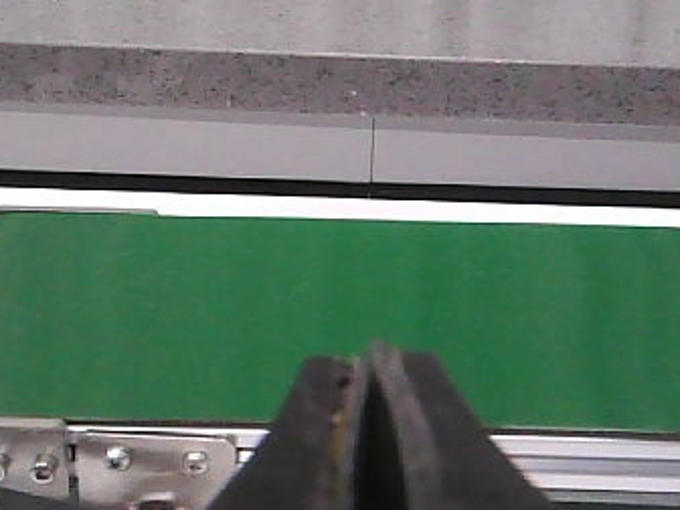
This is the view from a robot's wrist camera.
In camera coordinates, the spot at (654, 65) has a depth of 589mm.
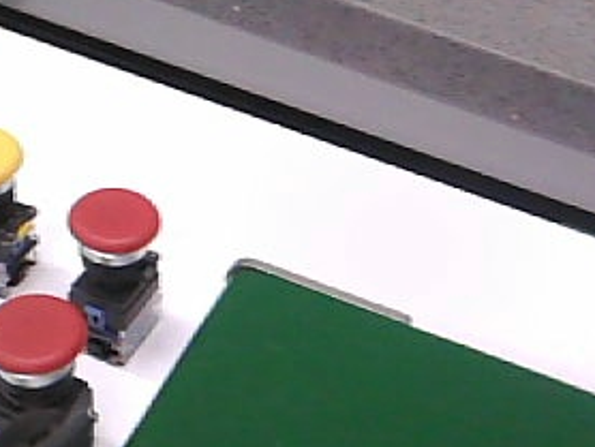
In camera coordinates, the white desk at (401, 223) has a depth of 580mm.
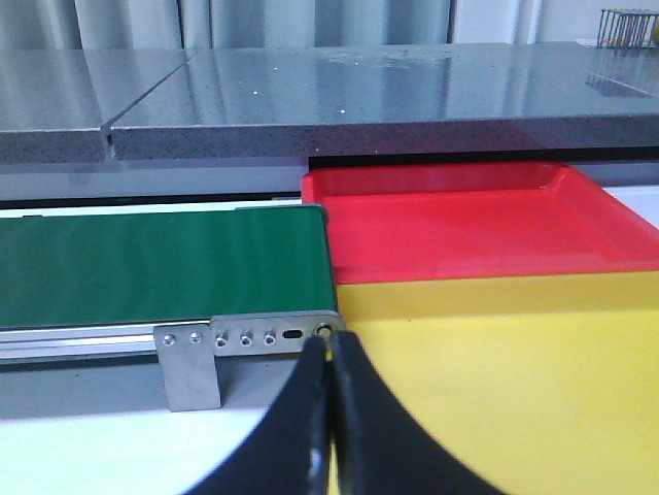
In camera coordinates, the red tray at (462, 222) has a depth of 555mm.
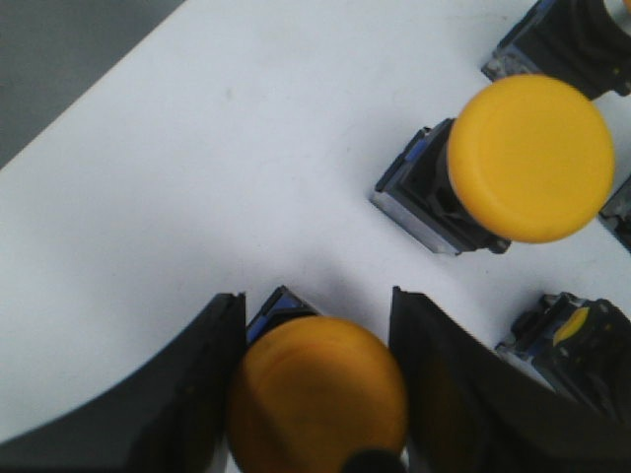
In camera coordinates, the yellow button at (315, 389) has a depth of 97mm.
